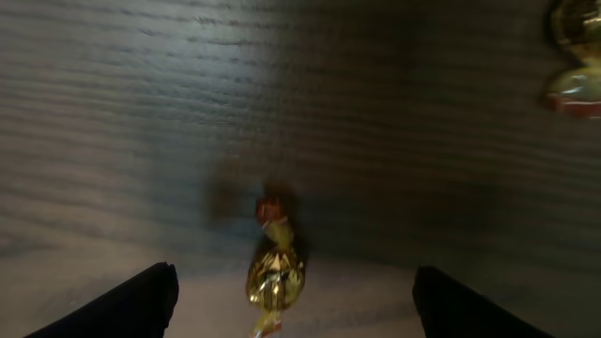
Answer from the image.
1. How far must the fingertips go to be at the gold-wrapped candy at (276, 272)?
0.5 inches
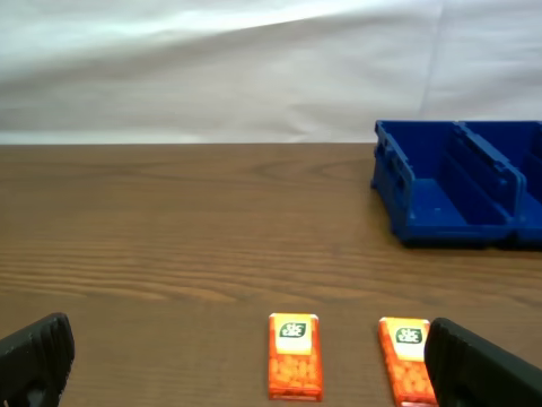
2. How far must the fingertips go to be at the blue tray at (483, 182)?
15.0 inches
